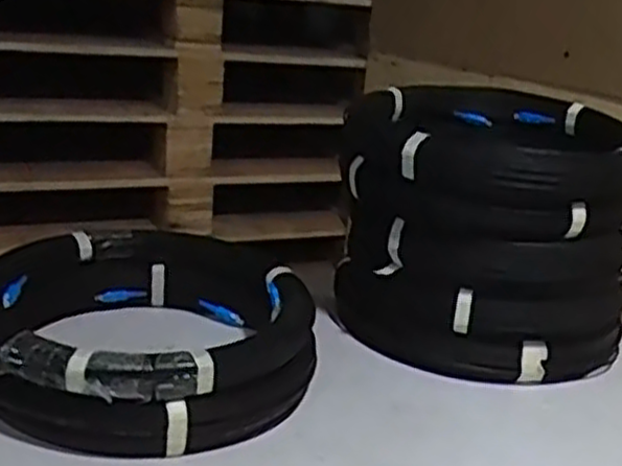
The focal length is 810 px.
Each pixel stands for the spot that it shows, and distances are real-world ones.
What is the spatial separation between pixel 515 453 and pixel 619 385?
18.6 cm

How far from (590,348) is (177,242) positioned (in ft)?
1.415

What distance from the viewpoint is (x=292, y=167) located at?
5.372 feet

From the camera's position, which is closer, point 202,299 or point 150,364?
point 150,364

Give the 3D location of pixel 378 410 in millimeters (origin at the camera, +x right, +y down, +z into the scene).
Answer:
(60, 157, 713)

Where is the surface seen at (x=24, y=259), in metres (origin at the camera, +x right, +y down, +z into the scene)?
(-0.265, 0.025, 0.749)

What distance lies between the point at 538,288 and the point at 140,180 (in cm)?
85.7

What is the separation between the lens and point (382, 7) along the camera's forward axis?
1.527 m

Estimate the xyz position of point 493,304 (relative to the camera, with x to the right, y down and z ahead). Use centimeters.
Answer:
(17.1, 6.7, 75.2)

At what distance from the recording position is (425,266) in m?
0.768

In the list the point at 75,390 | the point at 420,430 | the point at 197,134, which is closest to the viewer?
the point at 75,390

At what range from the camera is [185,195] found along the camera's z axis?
149.3 centimetres

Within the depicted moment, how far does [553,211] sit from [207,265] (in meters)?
0.356

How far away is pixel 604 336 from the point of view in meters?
0.807

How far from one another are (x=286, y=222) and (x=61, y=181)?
1.615ft

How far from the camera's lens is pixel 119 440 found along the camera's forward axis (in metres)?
0.599

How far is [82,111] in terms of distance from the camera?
131.1 cm

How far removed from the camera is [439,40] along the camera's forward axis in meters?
1.446

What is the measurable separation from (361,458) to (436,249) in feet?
0.713

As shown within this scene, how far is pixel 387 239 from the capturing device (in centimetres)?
77.1

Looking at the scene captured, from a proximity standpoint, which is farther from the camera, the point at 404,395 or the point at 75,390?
the point at 404,395

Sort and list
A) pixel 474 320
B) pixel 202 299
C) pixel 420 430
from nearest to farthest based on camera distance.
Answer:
pixel 420 430
pixel 474 320
pixel 202 299

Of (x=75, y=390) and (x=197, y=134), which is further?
(x=197, y=134)
